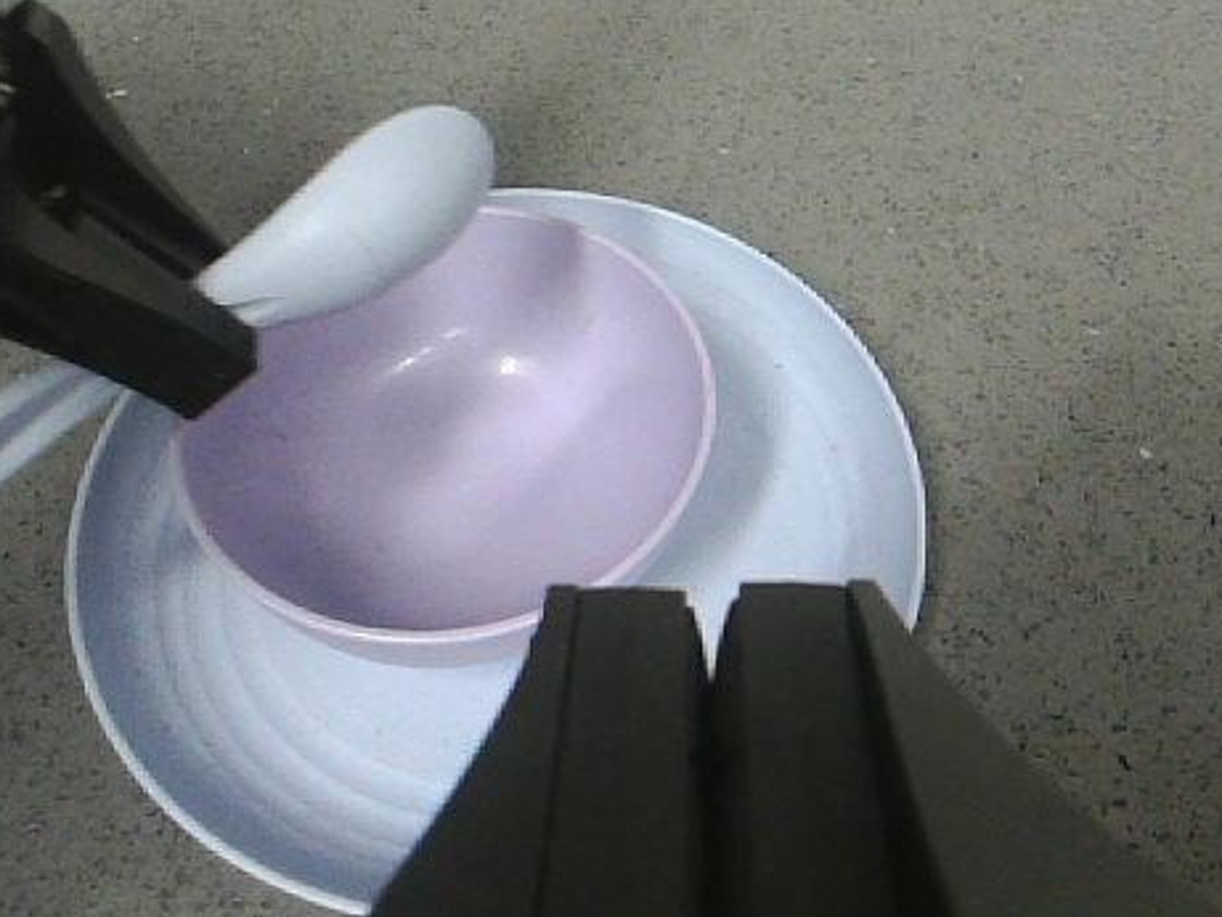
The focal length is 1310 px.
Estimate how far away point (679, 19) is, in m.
0.533
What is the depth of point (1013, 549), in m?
0.384
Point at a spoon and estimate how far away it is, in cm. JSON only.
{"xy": [401, 189], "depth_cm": 28.9}
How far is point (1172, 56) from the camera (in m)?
0.538
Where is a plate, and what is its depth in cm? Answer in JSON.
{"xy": [306, 759], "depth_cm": 32.3}
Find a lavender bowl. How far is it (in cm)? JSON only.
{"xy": [465, 441], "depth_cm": 37.9}
